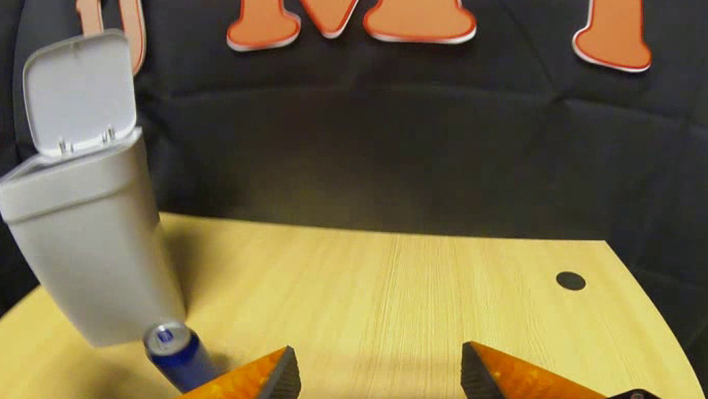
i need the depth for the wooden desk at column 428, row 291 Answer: 431 mm.
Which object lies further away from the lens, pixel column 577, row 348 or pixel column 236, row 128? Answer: Pixel column 236, row 128.
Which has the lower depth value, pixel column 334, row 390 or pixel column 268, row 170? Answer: Pixel column 334, row 390.
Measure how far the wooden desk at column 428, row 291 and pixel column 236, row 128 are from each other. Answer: 428 mm.
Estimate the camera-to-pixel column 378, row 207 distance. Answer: 578 mm.
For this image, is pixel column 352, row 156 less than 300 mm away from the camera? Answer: No.
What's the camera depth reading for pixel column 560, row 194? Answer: 498 mm.
